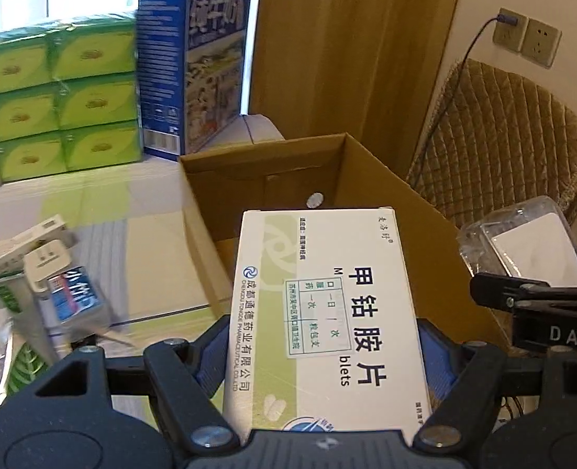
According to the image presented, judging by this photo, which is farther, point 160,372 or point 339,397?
point 339,397

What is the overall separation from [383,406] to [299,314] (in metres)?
0.04

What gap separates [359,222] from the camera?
0.17 metres

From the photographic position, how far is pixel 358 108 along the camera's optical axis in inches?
34.86

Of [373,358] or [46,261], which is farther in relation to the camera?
[46,261]

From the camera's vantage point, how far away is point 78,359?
0.09 m

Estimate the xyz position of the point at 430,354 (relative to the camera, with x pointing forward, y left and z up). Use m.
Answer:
(0.123, -0.048, -0.041)

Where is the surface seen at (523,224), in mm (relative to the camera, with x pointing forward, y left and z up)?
(199, -137, 6)

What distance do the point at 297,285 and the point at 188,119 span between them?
512mm

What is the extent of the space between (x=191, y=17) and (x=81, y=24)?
0.16m

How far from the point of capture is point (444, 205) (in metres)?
0.87

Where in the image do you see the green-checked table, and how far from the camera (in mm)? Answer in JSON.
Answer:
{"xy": [135, 220], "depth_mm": 508}

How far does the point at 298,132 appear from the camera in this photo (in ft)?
2.83

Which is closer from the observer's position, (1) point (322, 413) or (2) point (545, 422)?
(2) point (545, 422)

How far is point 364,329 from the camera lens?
13.4 cm

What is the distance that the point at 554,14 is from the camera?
1.818 feet

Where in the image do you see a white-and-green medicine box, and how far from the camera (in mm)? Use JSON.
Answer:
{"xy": [328, 310], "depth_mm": 140}

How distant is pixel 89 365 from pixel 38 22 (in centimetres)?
60.2

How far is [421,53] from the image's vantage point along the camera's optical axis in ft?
2.77
